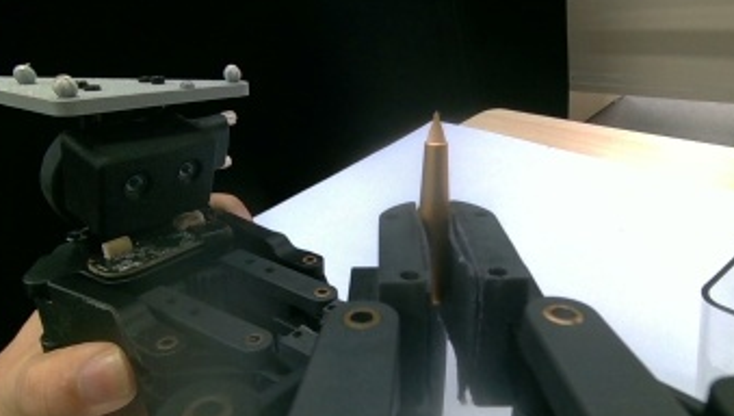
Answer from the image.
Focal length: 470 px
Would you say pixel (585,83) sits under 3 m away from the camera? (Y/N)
Y
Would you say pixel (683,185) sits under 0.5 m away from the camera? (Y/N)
Y
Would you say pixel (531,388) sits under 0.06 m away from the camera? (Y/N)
N
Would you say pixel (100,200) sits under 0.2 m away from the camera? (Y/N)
Y
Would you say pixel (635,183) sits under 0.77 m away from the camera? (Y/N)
Y
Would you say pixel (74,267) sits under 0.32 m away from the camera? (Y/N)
Y
